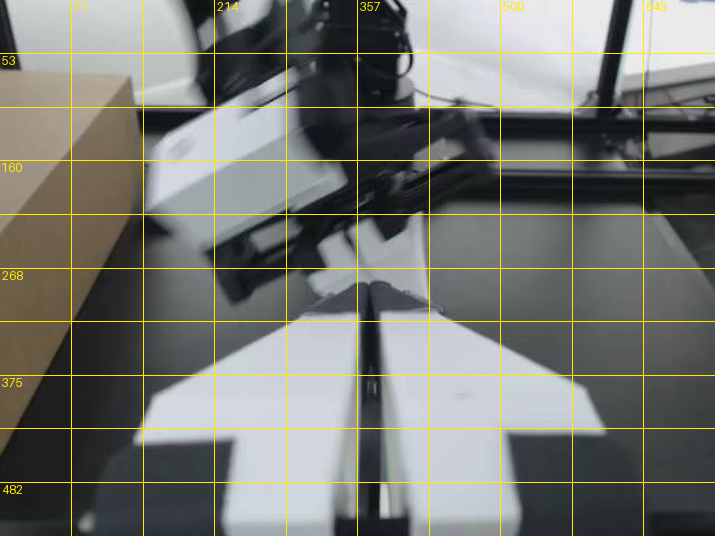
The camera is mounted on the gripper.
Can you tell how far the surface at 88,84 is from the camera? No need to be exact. ~66 cm.
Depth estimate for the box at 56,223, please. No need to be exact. ~53 cm.
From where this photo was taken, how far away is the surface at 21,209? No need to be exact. ~47 cm.
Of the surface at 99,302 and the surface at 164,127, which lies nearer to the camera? The surface at 99,302.
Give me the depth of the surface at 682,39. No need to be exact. ~118 cm.
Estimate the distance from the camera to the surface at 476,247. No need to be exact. ~67 cm.
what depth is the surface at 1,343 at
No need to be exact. ~45 cm.
